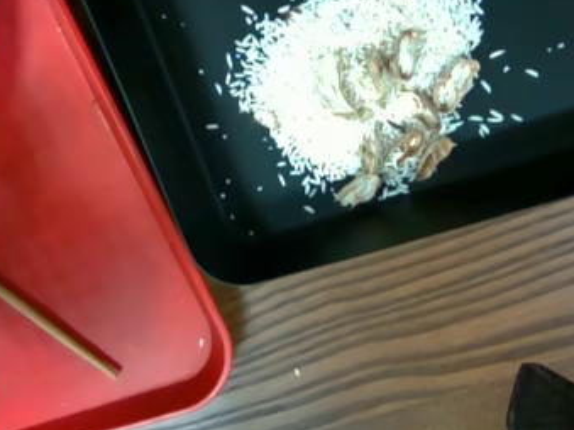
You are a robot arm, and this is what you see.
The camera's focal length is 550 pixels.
**Question:** Camera-to-point at (166, 92) range in cm? Tell me briefly.
**Answer:** Looks like 28.1 centimetres.

**Question:** Give me the depth of the point at (532, 44). [cm] Answer in a sentence.
**Answer:** It's roughly 25.9 centimetres from the lens.

**Question:** Need the closer of the point at (33, 19) and the point at (107, 288) to the camera. Answer in a sentence.
**Answer:** Pretty sure it's the point at (33, 19).

**Question:** I'd like the distance from the camera to the point at (21, 121). [cm] Answer in a sentence.
**Answer:** It's about 29.8 centimetres away.

**Question:** If I'm looking through this camera, how far away is the point at (512, 229) in cm? Answer in a sentence.
**Answer:** I'd estimate 29.1 centimetres.

